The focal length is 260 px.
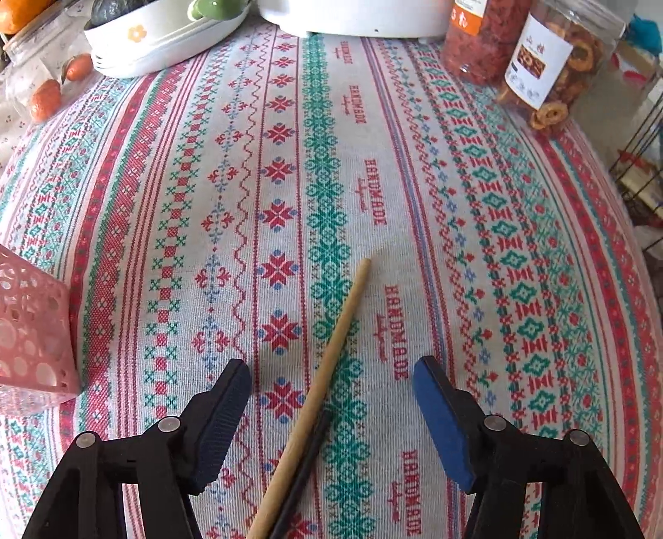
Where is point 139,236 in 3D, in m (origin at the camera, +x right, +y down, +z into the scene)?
(-0.106, -0.023, 0.143)

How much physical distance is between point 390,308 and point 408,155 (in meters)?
0.089

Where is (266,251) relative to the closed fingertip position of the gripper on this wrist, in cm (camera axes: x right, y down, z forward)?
(-3.2, -4.9, 1.0)

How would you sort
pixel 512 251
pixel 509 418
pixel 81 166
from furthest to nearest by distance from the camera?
pixel 81 166
pixel 512 251
pixel 509 418

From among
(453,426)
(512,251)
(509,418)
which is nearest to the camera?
(453,426)

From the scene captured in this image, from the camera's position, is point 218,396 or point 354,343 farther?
point 354,343

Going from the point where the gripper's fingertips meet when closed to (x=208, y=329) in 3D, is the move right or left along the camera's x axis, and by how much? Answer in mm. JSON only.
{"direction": "left", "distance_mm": 56}

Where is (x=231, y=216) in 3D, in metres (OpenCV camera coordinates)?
(-0.051, -0.031, 0.146)

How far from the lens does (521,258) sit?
138mm

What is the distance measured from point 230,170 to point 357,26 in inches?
6.38

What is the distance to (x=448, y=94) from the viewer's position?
18.2 centimetres

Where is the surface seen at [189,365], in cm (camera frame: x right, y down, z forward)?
(-6.4, 3.8, 12.1)

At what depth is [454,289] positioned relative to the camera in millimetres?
133

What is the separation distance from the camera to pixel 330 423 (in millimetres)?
113

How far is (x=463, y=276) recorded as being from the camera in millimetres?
135

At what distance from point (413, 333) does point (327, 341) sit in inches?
1.43

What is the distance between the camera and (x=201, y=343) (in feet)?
0.409

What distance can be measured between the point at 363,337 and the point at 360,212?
0.060 m

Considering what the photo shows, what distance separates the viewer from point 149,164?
0.161 metres

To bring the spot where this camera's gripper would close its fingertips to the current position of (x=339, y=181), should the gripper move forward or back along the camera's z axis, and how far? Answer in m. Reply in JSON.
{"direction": "forward", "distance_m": 0.024}

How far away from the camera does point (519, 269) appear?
135 mm

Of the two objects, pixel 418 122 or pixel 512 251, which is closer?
pixel 512 251

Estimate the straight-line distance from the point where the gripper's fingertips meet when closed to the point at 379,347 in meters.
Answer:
0.020

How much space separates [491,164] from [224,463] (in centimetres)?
21.1

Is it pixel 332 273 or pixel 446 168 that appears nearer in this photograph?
pixel 332 273

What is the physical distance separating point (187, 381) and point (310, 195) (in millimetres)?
106

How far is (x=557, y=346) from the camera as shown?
12.1cm
